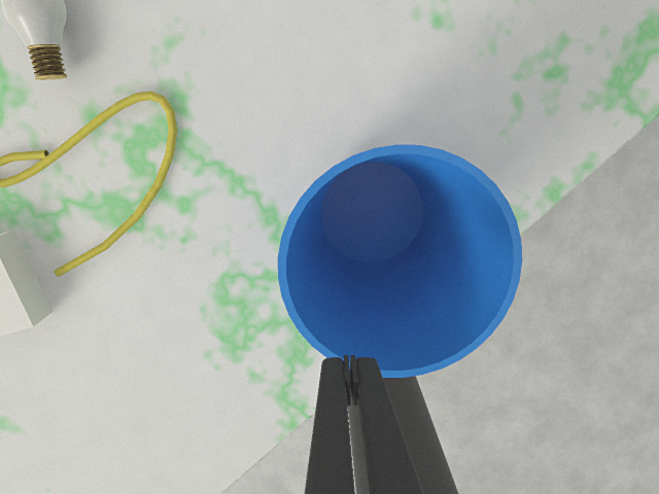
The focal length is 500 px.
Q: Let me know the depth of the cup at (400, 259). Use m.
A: around 0.261 m
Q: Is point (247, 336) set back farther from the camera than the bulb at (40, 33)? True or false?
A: true
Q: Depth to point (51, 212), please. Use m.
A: around 0.261 m
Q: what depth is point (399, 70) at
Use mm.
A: around 245 mm
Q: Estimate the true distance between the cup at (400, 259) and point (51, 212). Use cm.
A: around 18.4 cm
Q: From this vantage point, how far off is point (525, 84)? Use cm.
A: around 24.9 cm
